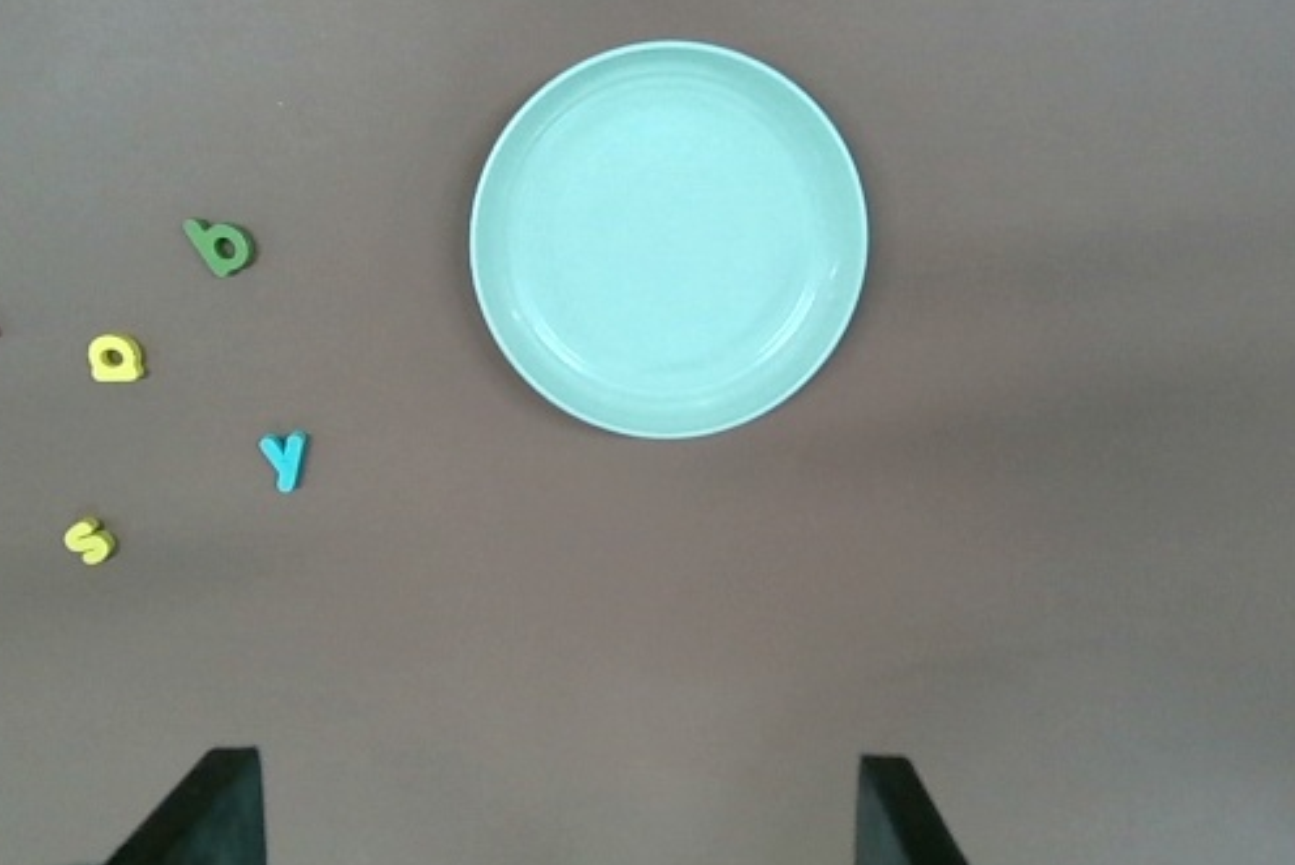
width of the green plate in scene: 0.20 meters
